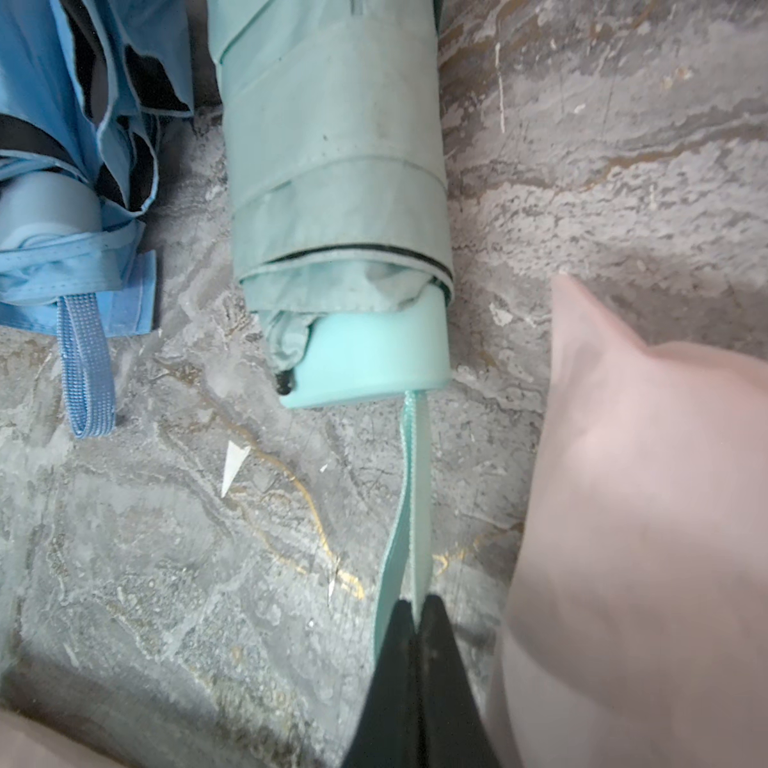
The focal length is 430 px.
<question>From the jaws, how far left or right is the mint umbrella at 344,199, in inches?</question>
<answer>0.7 in left.</answer>
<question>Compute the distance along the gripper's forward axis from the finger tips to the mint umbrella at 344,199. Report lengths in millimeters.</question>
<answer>36 mm.</answer>
